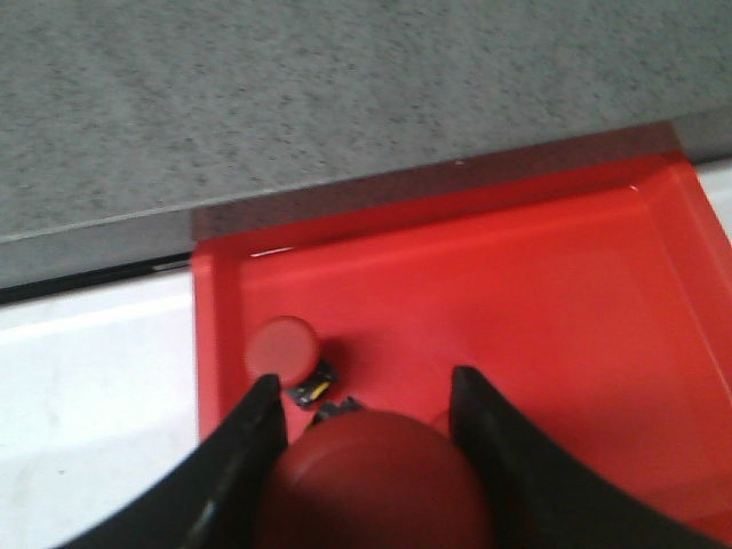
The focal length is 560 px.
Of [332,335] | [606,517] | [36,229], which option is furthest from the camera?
[332,335]

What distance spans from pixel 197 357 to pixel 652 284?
0.292m

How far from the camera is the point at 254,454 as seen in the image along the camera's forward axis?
84 millimetres

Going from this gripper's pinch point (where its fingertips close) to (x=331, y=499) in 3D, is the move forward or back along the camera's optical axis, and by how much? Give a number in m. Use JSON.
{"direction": "back", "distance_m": 0.032}

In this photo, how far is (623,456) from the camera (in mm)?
326

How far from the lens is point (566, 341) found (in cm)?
35.6

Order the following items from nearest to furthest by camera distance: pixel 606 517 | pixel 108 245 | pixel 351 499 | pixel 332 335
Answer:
pixel 606 517
pixel 351 499
pixel 108 245
pixel 332 335

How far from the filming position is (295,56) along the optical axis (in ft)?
1.153

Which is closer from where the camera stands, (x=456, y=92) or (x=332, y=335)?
(x=456, y=92)

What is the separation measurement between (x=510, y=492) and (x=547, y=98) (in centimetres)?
29.4

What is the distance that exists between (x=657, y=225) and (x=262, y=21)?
29.3 cm

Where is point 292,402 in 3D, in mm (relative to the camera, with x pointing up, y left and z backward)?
(-88, 44, -353)

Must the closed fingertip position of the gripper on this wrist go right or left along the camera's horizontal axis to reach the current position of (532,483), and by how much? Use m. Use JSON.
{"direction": "right", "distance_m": 0.019}

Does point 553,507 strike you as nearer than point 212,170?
Yes

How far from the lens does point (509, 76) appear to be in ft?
1.102

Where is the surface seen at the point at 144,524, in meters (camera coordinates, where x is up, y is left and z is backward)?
(-0.030, 0.025, -0.066)

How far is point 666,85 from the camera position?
0.327 meters

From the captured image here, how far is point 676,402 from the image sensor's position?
337 mm

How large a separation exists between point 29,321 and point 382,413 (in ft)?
1.239

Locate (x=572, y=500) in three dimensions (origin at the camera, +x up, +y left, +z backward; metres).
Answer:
(-0.029, -0.025, -0.068)

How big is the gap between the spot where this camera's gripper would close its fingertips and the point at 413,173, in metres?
0.219

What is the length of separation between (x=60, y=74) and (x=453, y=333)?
0.978 feet

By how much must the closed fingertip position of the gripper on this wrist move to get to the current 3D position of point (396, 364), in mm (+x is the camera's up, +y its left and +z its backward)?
(-33, -18, -240)

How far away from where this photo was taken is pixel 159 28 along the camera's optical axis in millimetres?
369

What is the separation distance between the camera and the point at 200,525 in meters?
0.065

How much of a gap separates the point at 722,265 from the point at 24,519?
1.447 feet

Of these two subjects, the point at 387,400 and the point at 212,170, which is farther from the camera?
the point at 387,400
